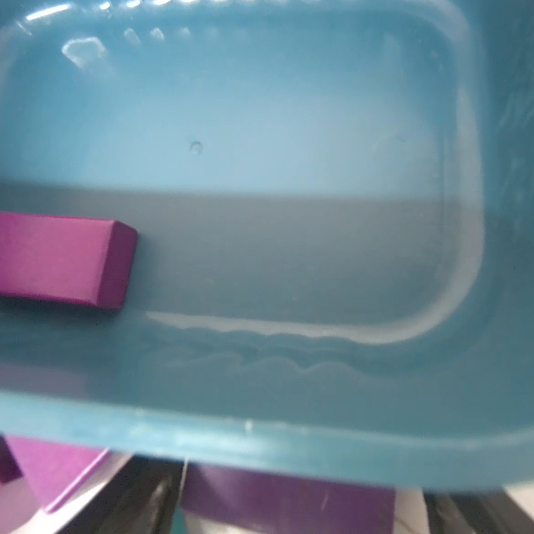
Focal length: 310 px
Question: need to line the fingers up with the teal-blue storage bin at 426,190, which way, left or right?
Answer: right

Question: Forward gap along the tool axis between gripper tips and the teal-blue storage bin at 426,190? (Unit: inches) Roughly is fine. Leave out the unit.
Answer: 2

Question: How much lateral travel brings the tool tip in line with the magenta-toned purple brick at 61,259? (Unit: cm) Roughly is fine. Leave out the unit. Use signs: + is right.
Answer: -8

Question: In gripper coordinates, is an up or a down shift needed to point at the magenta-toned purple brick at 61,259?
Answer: up

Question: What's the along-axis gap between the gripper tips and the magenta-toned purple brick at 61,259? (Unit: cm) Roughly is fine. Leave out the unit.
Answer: 3

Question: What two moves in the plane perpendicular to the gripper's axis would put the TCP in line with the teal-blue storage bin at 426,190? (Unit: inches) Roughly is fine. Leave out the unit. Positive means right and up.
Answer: 2, 2

